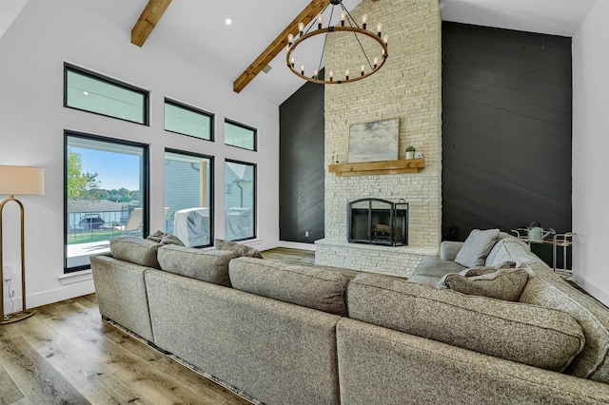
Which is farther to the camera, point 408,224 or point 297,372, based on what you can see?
point 408,224

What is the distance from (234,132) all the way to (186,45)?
1814 millimetres

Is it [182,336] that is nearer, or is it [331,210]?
[182,336]

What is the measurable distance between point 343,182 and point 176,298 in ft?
13.7

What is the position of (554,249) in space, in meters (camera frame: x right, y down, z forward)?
(3.52, 0.66, 4.05)

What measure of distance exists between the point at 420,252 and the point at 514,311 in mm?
3598

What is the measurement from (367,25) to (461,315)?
18.7 feet

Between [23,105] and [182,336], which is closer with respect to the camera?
[182,336]

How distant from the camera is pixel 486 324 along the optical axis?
3.43 ft

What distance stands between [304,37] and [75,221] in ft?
11.8

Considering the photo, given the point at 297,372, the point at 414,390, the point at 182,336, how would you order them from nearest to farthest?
the point at 414,390, the point at 297,372, the point at 182,336

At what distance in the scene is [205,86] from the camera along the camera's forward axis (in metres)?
5.23

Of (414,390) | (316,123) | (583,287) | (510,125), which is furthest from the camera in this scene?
(316,123)

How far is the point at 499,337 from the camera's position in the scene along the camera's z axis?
40.1 inches

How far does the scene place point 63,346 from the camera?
2352mm

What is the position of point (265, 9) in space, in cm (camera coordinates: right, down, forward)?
(-61, -303, 452)

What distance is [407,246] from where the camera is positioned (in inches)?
190

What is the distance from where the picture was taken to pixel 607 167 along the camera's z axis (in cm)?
328

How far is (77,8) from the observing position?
353 cm

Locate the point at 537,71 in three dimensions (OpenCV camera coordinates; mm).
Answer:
(3665, -2061, 4527)

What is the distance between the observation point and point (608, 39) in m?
3.25

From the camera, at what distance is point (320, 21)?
2.77 metres

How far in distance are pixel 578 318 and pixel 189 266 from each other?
6.60 ft
